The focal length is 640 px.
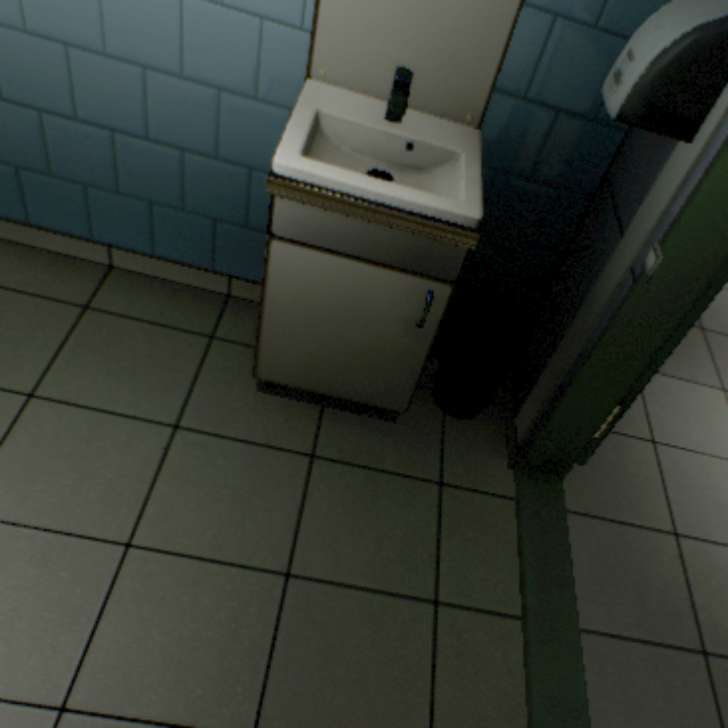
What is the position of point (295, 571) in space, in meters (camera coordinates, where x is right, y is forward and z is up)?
(-0.22, 2.01, -0.68)

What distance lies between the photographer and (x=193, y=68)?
7.62 ft

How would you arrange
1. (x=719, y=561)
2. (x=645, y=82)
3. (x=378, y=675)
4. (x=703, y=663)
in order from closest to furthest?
(x=645, y=82) → (x=378, y=675) → (x=703, y=663) → (x=719, y=561)

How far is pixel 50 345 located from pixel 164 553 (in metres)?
1.00

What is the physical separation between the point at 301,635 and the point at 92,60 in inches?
79.3

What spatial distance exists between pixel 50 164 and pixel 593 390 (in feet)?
7.20

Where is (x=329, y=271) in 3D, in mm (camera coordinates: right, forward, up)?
(-104, 2086, 275)

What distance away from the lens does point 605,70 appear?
7.07 feet

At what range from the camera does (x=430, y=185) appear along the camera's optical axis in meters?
2.12

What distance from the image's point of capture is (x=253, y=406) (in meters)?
2.48

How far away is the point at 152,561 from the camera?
1945mm

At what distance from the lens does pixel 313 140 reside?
2.04 metres

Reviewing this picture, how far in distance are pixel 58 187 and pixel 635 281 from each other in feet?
7.17

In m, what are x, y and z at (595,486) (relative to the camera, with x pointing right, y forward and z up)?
(0.97, 2.55, -0.52)

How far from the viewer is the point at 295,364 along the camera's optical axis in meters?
2.37

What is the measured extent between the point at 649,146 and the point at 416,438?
1282mm

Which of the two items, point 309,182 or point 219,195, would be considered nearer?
point 309,182

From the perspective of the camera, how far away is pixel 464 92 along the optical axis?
2.24 meters

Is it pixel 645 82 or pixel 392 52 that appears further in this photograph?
pixel 392 52

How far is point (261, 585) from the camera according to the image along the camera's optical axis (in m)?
1.95

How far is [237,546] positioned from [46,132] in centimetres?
168

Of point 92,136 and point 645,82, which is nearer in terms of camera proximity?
point 645,82

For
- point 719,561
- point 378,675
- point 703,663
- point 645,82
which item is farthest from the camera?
point 719,561
